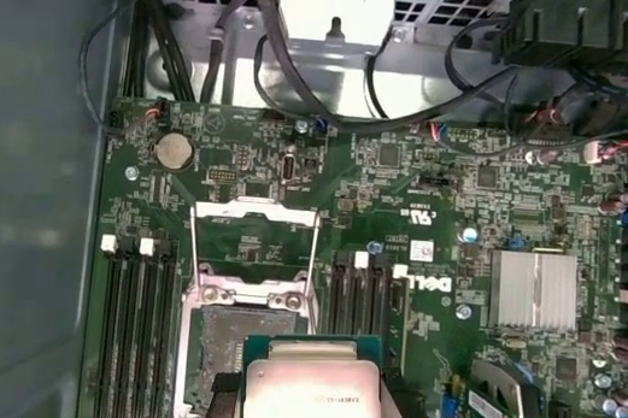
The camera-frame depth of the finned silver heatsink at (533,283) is 26.3 centimetres.
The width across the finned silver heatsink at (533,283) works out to 4.5 centimetres.
